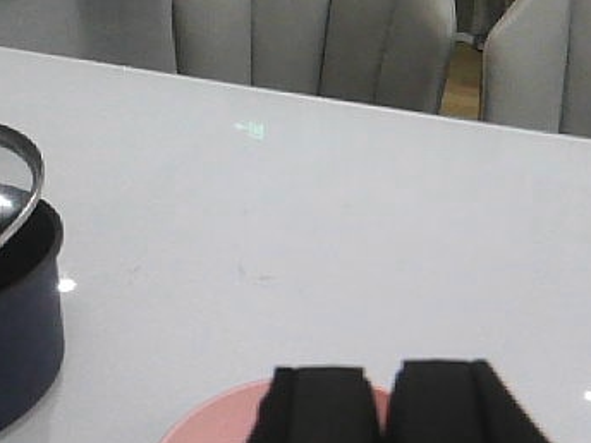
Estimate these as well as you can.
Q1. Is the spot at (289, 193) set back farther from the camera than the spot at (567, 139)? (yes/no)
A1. No.

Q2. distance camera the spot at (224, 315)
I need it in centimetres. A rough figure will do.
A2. About 57cm.

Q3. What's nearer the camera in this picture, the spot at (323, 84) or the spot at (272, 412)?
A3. The spot at (272, 412).

